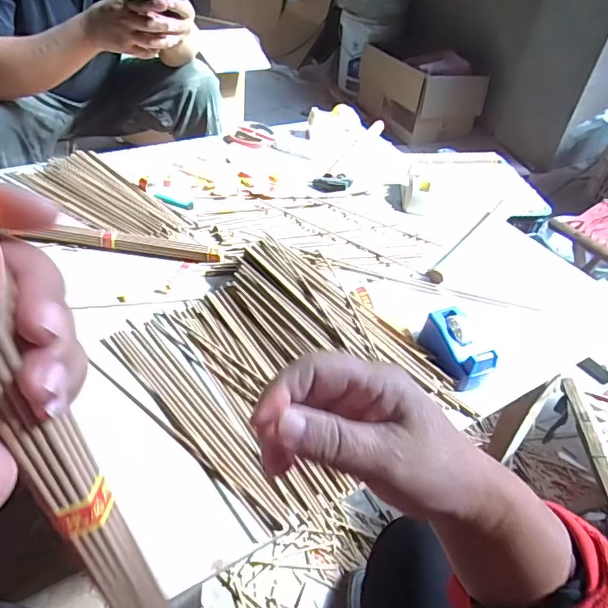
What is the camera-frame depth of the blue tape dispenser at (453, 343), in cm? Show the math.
Opposite edges: (429, 313), (484, 380)
True size across the view ≈ 10.9 cm
Apparent size = √((484 - 429)² + (380 - 313)²) = 87 px
Focal length ≈ 490 px
Distance = focal length × true size / apparent size = 490 × 10.9 / 87 = 61.4 cm
